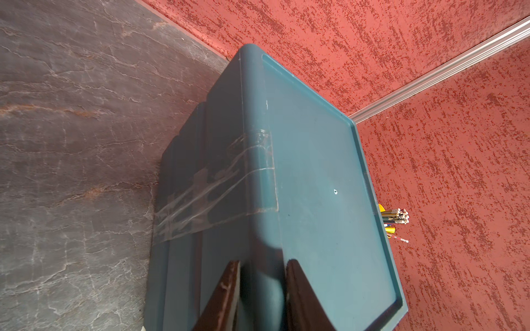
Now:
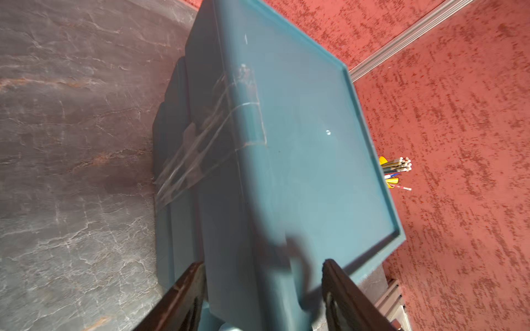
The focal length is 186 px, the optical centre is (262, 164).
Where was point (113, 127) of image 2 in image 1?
[113, 158]
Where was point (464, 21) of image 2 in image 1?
[456, 86]
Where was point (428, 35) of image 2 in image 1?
[423, 94]
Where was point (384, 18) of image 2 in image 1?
[384, 75]
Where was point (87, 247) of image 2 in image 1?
[60, 293]
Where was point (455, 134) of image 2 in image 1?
[451, 189]
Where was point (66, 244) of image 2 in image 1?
[37, 289]
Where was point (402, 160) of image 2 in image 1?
[400, 211]
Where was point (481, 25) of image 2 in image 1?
[472, 92]
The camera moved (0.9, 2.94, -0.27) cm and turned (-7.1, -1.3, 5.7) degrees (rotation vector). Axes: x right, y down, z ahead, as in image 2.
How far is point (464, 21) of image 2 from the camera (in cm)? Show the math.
Same point in image 1: (456, 86)
Lens distortion: small, but non-square pixels can throw off triangulation
Depth by eye ~ 54.7 cm
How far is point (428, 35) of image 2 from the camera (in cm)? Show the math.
Same point in image 1: (423, 94)
Lens distortion: small, but non-square pixels can throw off triangulation
Depth by eye ~ 60.9 cm
